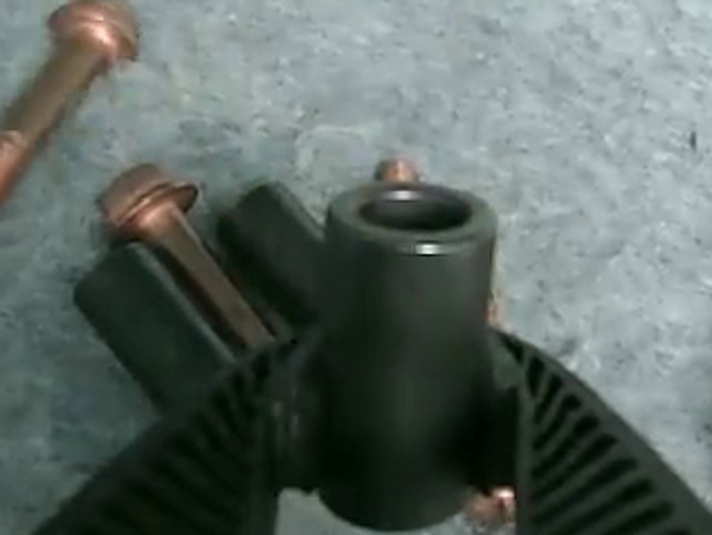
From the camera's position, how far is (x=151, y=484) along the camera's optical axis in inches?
3.84

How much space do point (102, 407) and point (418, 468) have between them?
0.088 meters

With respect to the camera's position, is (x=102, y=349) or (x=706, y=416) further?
(x=706, y=416)

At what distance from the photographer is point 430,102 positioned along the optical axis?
25.0cm

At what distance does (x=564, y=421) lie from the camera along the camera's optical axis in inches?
4.36

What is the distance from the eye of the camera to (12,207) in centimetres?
20.7

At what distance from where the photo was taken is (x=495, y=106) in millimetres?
255

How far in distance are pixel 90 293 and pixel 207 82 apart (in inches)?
2.63

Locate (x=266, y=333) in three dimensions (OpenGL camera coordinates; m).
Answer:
(-0.017, -0.012, -0.197)

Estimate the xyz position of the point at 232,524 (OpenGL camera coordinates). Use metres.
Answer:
(-0.011, -0.023, -0.096)

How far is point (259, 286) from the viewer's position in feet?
0.673

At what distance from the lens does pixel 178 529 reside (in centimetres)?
9.3

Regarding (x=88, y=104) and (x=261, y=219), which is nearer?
(x=261, y=219)

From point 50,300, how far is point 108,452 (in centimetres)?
3.2

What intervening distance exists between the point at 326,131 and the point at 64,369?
0.264ft

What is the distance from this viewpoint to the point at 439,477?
0.398ft

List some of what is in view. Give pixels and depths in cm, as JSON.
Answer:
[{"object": "black sleeve", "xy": [409, 300], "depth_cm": 11.2}]

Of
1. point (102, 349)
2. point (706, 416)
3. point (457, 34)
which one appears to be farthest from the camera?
point (457, 34)
